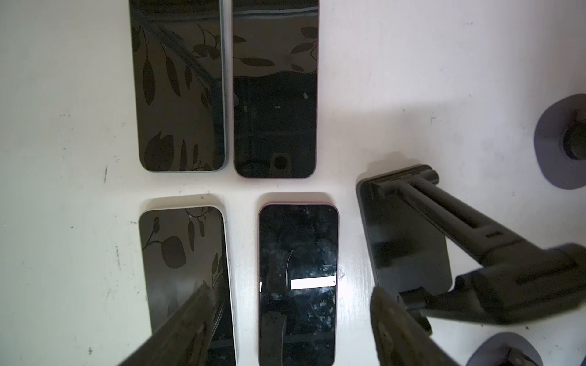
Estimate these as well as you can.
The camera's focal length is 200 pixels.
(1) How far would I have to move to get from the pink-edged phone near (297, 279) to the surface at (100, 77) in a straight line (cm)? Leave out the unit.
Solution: 23.2
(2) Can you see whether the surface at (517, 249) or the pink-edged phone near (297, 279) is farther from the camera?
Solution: pink-edged phone near (297, 279)
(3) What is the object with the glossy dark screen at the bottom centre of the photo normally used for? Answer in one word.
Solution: Communication
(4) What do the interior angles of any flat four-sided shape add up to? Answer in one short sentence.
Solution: They add up to 360 degrees.
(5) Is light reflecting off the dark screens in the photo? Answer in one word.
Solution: Yes
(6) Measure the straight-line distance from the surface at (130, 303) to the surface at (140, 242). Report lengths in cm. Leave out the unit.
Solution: 5.2
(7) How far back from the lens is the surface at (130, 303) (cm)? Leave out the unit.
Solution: 18.1
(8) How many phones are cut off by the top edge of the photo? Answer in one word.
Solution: Two
